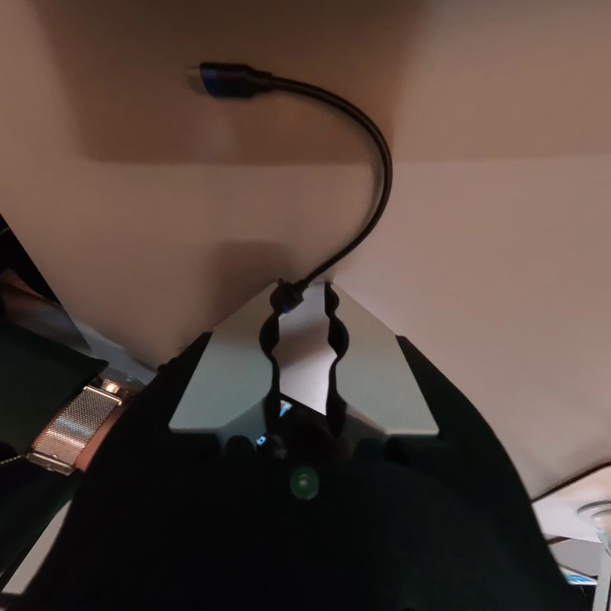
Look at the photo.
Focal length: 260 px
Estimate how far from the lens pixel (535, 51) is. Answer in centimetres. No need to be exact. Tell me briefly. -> Close to 9 centimeters.
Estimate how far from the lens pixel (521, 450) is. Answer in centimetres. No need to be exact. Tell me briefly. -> Close to 24 centimeters.
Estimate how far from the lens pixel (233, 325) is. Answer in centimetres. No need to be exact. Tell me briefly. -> Close to 10 centimeters.
